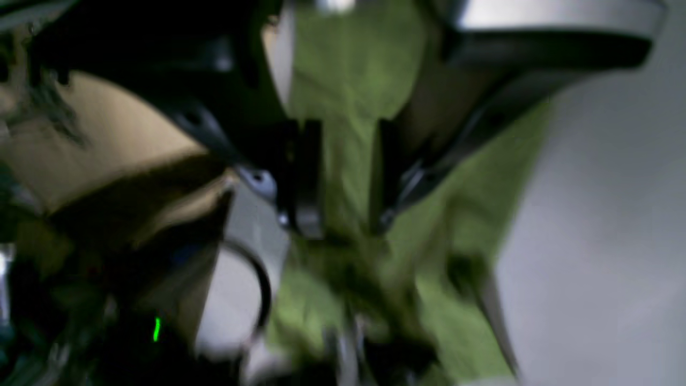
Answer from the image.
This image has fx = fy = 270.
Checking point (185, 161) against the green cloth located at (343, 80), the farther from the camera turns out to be point (185, 161).
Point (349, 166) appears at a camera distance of 23.4 cm.
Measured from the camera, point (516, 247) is 21.3 cm away.
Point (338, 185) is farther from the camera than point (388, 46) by 6.4 cm.
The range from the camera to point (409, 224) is 23.4 cm.
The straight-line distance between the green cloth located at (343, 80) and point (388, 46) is 3.9 cm.
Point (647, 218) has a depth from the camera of 17.4 cm.
